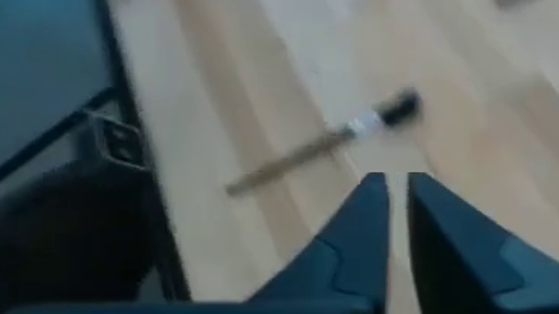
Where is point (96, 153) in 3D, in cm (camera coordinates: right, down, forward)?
(-12.7, -0.4, 37.8)

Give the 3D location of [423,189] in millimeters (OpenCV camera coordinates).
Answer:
(28, 6, 93)

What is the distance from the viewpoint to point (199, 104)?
42.0 centimetres

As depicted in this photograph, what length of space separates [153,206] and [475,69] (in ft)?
0.86

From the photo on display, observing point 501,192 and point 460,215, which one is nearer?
point 460,215

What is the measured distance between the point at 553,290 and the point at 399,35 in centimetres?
31.0

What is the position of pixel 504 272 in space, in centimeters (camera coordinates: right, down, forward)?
(2.9, 1.5, 6.2)

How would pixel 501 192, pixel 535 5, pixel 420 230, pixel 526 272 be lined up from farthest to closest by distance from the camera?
1. pixel 535 5
2. pixel 501 192
3. pixel 420 230
4. pixel 526 272

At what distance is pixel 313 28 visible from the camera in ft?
1.26

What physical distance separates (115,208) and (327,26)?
0.718ft

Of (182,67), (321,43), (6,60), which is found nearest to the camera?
(321,43)

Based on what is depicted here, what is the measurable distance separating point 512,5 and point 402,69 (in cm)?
8.5

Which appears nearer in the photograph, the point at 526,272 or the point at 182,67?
the point at 526,272

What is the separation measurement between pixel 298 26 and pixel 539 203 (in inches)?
8.88

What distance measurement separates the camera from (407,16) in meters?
0.34

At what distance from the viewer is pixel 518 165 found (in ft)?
0.91

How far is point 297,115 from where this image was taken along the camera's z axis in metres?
0.37

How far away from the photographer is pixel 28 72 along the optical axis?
203.5cm

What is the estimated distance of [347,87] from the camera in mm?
353

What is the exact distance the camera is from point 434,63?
32.4 centimetres

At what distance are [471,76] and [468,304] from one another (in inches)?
10.62

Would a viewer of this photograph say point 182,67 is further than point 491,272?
Yes

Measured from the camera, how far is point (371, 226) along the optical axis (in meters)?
0.08
